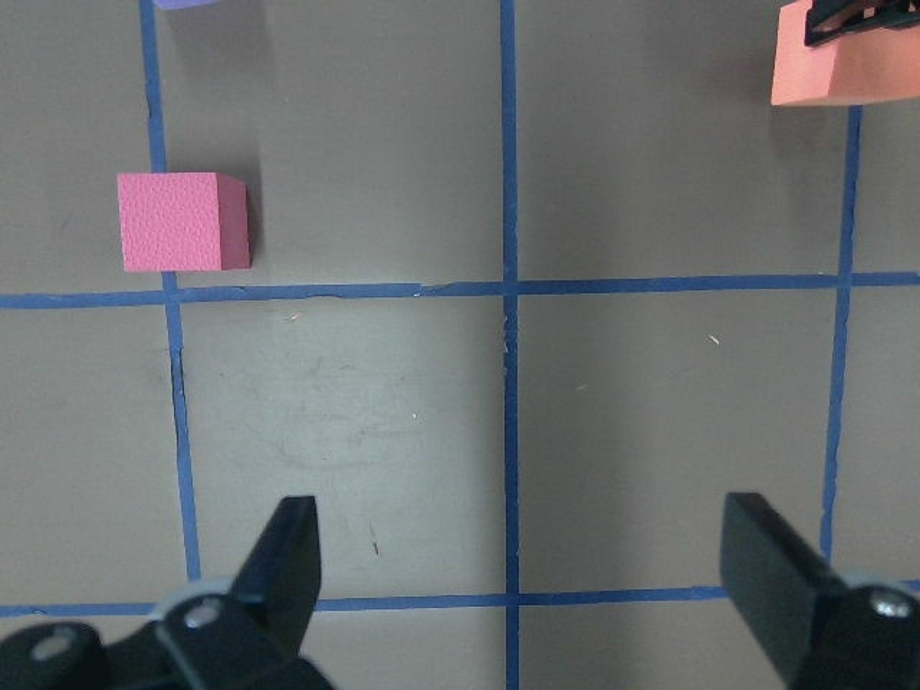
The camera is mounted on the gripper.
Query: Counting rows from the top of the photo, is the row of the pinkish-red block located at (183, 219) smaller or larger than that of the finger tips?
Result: Smaller.
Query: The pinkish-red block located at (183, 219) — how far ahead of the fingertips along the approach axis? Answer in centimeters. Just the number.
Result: 26.3
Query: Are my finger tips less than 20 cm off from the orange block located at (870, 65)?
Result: No.
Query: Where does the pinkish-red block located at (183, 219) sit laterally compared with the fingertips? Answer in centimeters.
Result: left by 19.3
